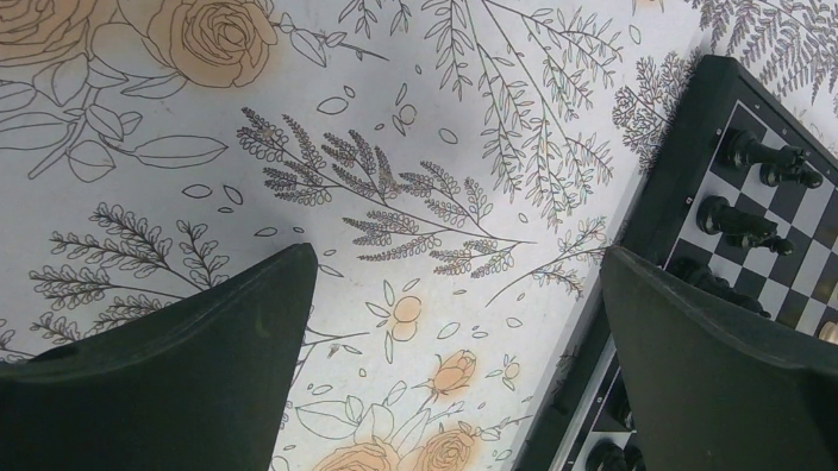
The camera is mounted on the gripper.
Input: What's the sideways correction so the jaws line up with the board @ (825, 215)? I need it in mm. No need to be exact.
Output: Roughly 212mm right.
Input: Find the distance between the board @ (825, 215) and the camera. I need it in mm. No need to be exact.
Output: Roughly 296mm.
